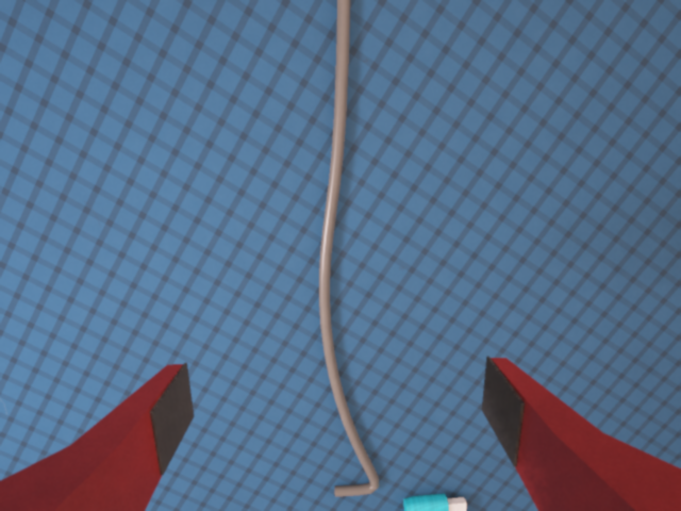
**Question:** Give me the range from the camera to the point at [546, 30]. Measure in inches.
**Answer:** 7.6 in.

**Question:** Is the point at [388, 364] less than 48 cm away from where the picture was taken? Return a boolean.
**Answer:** True

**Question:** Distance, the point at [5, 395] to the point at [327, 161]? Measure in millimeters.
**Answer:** 234 mm.

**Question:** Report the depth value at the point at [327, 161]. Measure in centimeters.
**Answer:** 20.3 cm.

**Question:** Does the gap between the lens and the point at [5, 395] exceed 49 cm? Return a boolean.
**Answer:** False

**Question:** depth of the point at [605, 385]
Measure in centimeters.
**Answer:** 24.5 cm.

